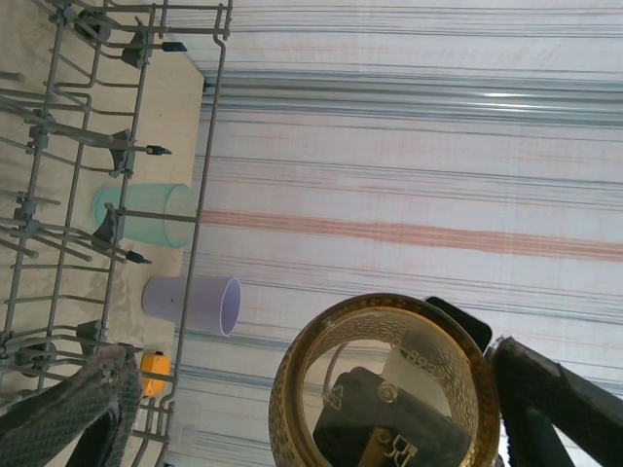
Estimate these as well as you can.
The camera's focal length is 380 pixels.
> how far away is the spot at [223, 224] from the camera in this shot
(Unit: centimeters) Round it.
The depth is 73 cm.
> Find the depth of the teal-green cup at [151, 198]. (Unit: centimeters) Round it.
I'd say 42 cm.
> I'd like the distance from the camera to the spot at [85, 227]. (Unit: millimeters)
That's 428 mm.
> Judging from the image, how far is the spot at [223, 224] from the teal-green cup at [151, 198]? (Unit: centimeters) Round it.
32 cm or so.
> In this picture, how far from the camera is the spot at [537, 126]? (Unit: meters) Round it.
Estimated at 0.67 m.
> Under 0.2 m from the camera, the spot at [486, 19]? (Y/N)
N
